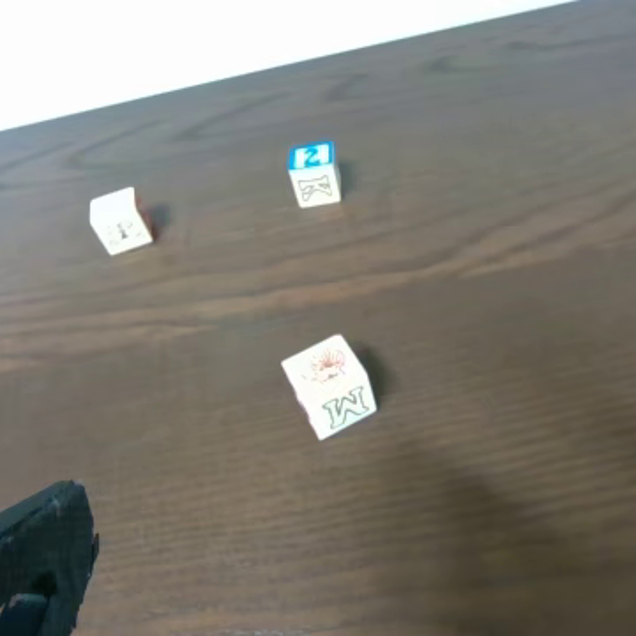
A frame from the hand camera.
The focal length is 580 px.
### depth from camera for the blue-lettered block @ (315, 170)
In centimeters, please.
37.1 cm

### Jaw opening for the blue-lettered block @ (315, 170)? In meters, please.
0.032 m

